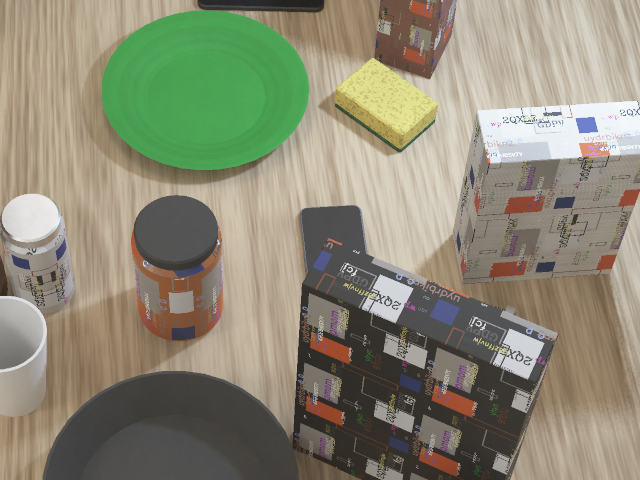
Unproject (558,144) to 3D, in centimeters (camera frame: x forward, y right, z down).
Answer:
(146.5, 22.8, -9.1)

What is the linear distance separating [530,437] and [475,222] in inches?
8.70

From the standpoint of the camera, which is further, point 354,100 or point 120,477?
point 354,100

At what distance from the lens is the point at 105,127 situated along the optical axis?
172.3 cm

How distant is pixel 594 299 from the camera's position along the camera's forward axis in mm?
1620

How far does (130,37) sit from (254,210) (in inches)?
10.70

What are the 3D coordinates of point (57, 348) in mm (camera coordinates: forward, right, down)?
(1560, -267, 110)

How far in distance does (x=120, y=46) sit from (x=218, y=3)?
0.453 feet

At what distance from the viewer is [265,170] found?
169.8cm

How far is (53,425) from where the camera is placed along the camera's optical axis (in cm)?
151.0

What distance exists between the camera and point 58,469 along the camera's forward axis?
144.9 centimetres

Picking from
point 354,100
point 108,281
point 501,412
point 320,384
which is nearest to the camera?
point 501,412

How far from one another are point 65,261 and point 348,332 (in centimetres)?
37.5

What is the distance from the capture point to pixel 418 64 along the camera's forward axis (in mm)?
1770

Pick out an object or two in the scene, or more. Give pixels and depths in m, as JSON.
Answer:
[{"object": "box", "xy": [410, 374], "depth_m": 1.293}, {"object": "sponge", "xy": [386, 104], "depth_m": 1.714}]

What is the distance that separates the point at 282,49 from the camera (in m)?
1.775

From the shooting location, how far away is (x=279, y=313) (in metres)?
1.594

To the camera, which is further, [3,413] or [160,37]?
[160,37]
